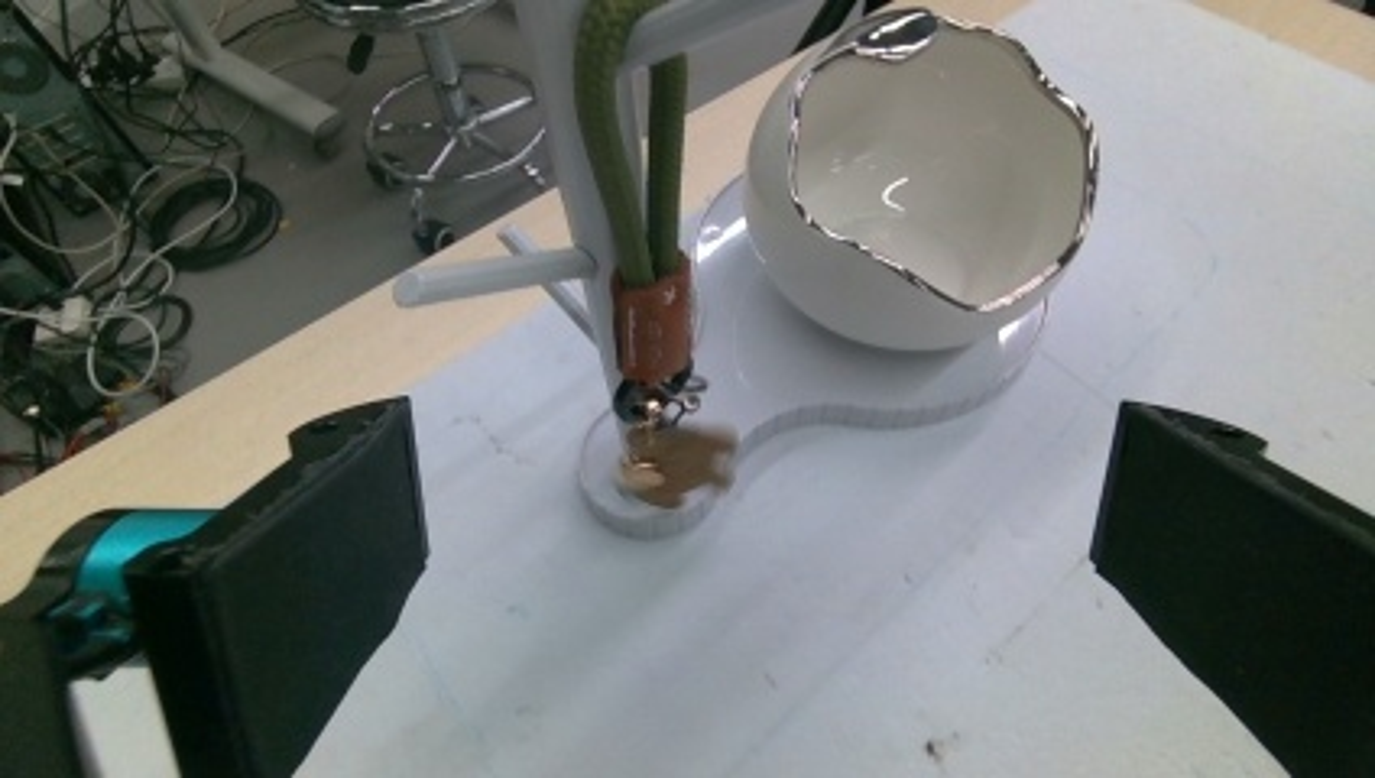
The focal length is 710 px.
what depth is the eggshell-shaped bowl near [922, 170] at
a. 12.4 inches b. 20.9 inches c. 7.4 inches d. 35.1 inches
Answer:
a
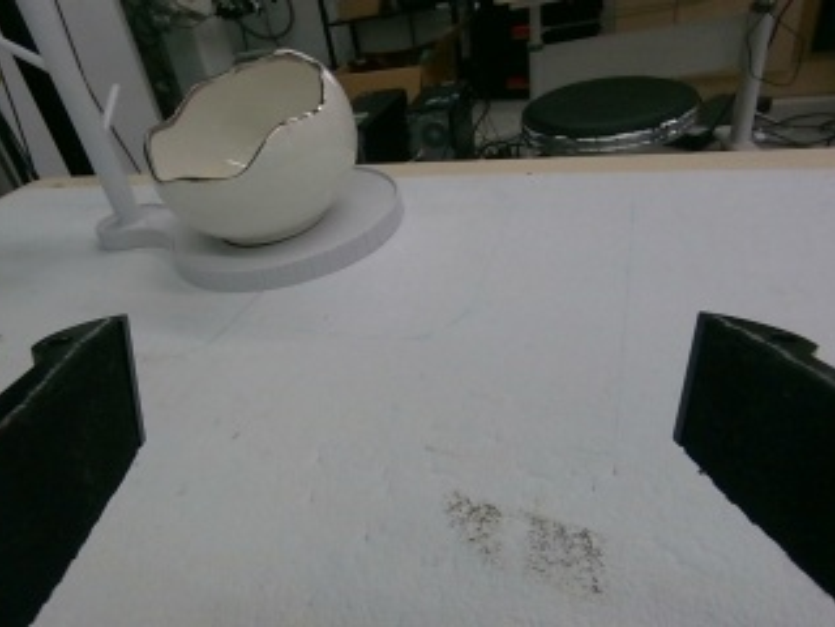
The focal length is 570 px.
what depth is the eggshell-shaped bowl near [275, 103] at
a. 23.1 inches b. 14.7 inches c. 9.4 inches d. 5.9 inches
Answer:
b
